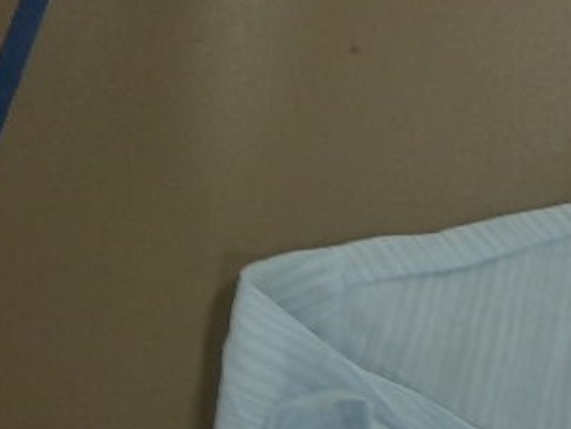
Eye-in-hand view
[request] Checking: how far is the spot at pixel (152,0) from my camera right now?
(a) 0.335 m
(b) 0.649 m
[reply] a
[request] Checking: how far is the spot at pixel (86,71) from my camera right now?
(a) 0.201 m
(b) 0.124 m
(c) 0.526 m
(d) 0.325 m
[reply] d
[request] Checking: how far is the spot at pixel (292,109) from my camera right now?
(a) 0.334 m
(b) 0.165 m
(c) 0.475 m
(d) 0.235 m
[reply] a
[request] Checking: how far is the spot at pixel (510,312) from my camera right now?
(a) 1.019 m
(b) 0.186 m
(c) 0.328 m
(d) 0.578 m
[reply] c
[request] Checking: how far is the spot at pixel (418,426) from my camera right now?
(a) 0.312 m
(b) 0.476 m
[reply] a
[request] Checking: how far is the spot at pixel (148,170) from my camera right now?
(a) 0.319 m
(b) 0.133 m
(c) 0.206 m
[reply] a
